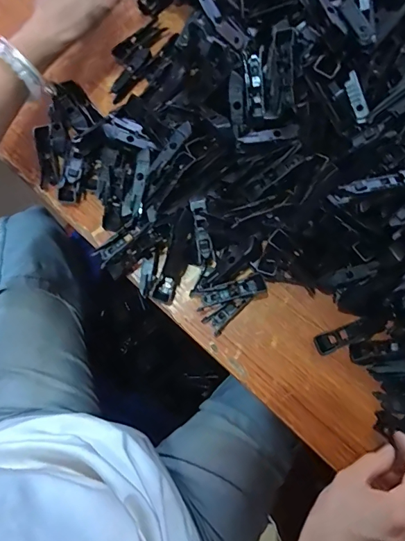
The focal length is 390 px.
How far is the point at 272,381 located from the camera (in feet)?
1.23

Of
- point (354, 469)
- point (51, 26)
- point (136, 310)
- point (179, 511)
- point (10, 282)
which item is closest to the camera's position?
point (354, 469)

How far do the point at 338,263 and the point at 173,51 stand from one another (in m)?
0.28

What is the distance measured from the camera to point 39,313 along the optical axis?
1.765 ft

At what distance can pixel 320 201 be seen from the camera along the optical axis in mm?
347

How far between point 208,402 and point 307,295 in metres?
0.25

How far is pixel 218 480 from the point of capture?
1.521ft

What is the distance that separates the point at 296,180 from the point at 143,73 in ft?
0.69

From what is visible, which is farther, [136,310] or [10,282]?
[136,310]

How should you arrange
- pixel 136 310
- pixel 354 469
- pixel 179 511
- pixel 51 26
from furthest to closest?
pixel 136 310 → pixel 179 511 → pixel 51 26 → pixel 354 469

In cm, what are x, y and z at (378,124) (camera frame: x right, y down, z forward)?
(15.1, -12.5, 32.4)

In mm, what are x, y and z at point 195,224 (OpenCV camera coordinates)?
(-7, -44, 371)

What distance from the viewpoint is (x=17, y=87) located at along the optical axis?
34.4cm

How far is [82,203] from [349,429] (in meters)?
0.34

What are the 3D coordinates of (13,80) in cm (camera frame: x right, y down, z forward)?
(-16.2, -16.3, 33.8)

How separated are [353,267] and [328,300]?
0.05m

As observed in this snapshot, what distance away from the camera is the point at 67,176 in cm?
38.8

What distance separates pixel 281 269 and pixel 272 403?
0.419ft

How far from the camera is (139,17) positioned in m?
0.44

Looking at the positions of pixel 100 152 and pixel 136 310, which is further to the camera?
pixel 136 310

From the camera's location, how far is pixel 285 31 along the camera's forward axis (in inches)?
12.95

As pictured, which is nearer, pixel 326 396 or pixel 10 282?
pixel 326 396

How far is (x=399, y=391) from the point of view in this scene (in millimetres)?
361
